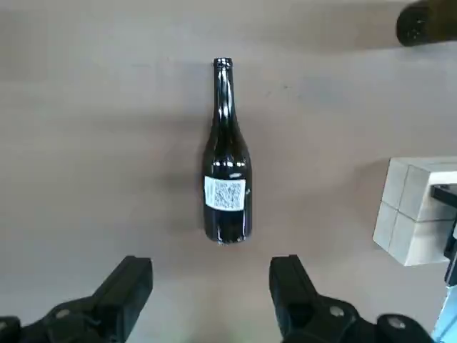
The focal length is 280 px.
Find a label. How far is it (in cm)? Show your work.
Location: (226, 194)
Edge pixels: (204, 192), (244, 196)
Size in the image = √((244 - 204)² + (196 - 192)²) = 40 px
Real size ≈ 6.4 cm
Distance from the camera = focal length · real size / size in the image = 280 · 6.4 / 40 = 44.8 cm
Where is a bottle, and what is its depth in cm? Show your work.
Location: (228, 172)
Edge pixels: (227, 58), (227, 244)
Size in the image = 244 - 58 = 186 px
Real size ≈ 29.4 cm
Distance from the camera = focal length · real size / size in the image = 280 · 29.4 / 186 = 44.3 cm
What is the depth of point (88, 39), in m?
0.403
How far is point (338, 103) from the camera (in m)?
0.513
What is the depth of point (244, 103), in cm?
47.9
